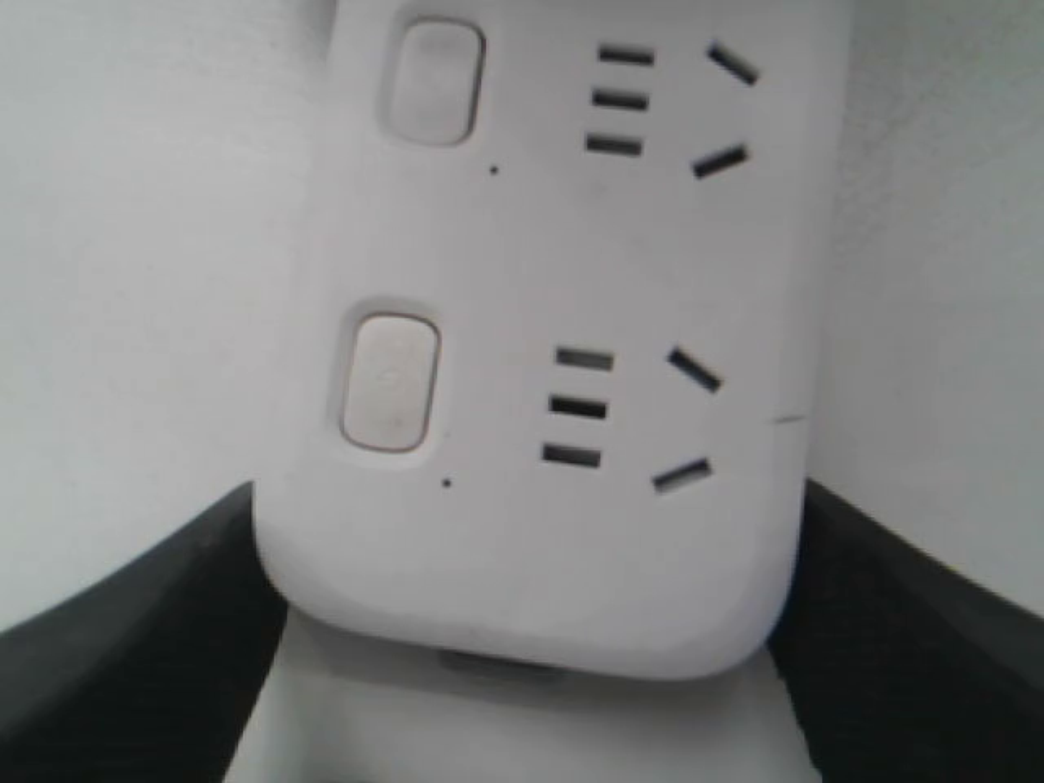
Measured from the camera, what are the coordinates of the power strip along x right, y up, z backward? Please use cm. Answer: (0.2, -0.9, -9.8)
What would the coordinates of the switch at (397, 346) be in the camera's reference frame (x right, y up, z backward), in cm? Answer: (-1.5, 0.1, -10.0)
